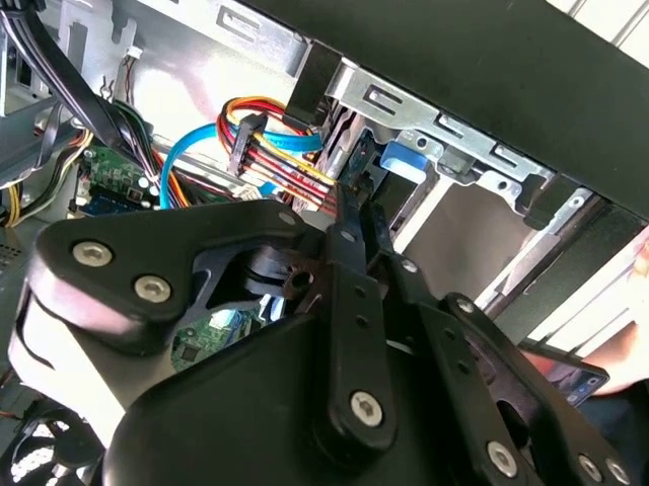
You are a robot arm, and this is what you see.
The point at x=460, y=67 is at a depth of 114 mm.
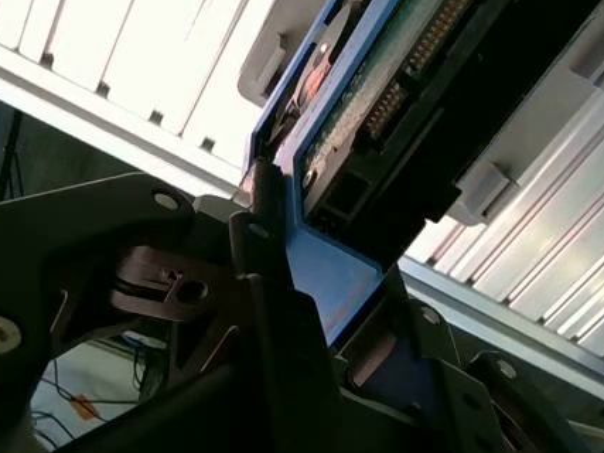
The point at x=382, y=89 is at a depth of 121 mm.
